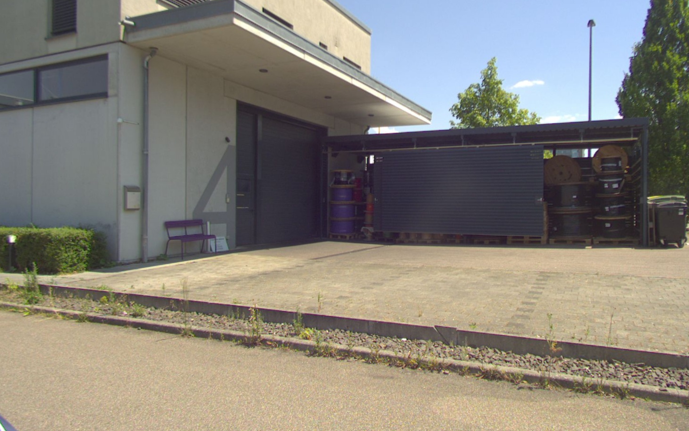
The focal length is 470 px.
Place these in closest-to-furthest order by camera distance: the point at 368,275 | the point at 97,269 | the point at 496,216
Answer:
1. the point at 368,275
2. the point at 97,269
3. the point at 496,216

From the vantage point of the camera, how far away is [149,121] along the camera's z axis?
1107 centimetres

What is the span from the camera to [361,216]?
18.6 meters

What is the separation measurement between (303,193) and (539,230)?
8.32 meters

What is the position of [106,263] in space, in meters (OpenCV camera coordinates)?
(-4.96, 0.97, 10.32)

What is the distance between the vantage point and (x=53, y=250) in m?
9.54

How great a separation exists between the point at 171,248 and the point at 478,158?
9.24m

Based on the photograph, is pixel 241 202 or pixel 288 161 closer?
pixel 241 202

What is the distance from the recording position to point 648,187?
1242 cm

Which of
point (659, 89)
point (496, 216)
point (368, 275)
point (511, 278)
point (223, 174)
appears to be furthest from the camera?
point (659, 89)

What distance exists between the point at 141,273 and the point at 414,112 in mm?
11879

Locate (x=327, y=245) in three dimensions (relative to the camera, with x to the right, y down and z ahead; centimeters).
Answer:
(-55, 96, 1587)

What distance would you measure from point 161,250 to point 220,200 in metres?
2.26

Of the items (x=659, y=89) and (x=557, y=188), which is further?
(x=659, y=89)

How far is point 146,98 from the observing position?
10.8m

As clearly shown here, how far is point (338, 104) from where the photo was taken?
52.1ft

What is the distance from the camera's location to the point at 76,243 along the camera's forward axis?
968 centimetres

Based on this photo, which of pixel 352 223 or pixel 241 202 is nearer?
pixel 241 202

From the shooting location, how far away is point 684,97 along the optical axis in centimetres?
1529

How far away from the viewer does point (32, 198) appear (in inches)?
466

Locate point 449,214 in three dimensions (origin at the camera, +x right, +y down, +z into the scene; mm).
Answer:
(3431, -16, 15157)

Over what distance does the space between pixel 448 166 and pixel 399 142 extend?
2490mm

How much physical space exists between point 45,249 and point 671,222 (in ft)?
48.3
